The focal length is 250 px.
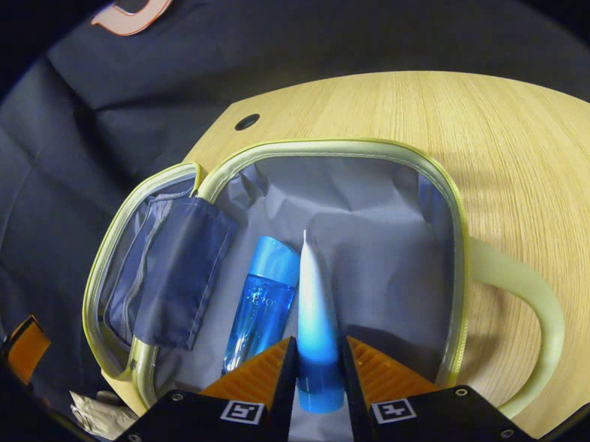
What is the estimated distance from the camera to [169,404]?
57mm

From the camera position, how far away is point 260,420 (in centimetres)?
5.4

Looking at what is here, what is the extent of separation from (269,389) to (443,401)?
0.07 m

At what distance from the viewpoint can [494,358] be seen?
0.12m

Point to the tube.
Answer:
(312,289)

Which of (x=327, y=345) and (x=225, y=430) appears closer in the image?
(x=225, y=430)

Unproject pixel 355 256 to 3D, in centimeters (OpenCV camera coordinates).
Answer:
(5.1, 3.3, 20.2)

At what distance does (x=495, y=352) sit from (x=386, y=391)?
0.14 m

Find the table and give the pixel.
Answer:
[544,147]

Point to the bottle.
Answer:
(261, 306)

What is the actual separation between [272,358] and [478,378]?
0.576 ft

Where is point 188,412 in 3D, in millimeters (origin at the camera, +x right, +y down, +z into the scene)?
(-40, 73, 54)

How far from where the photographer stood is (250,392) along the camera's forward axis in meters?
0.08

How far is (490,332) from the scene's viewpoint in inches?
5.37

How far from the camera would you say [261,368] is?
0.326ft

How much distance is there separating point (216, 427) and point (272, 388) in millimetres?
38

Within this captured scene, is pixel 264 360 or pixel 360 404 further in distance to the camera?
pixel 264 360

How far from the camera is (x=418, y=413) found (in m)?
0.05

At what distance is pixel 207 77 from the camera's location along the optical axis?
0.46 meters
